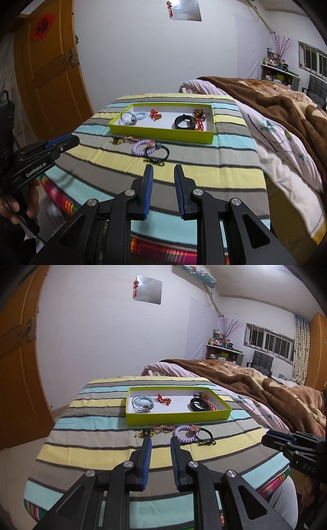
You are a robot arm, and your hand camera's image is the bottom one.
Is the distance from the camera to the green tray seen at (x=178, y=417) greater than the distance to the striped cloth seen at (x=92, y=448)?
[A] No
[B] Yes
B
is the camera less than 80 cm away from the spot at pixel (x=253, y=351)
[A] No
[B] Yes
A
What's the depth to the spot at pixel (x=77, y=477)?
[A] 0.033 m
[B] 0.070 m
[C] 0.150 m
C
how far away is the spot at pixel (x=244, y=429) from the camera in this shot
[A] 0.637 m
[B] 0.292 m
B
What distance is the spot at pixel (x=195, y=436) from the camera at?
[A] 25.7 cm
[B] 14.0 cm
A
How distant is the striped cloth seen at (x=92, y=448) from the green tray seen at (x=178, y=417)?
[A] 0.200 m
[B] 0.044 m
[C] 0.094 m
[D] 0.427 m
A
